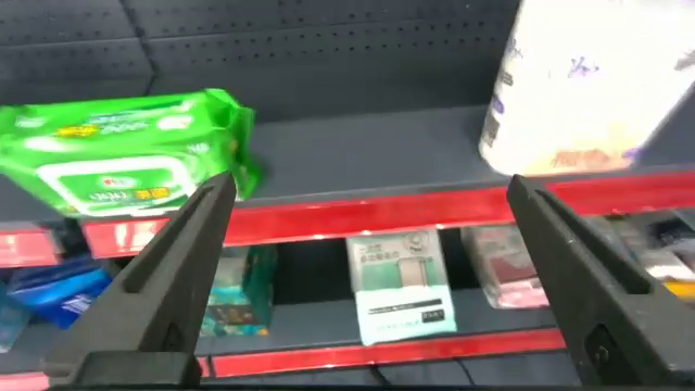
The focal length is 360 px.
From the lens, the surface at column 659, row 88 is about 271 millimeters away.
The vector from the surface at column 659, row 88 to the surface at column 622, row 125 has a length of 35 millimeters.
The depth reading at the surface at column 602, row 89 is 271 millimeters.
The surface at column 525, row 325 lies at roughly 651 millimeters from the camera.
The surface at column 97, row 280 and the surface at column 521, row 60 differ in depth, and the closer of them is the surface at column 521, row 60.
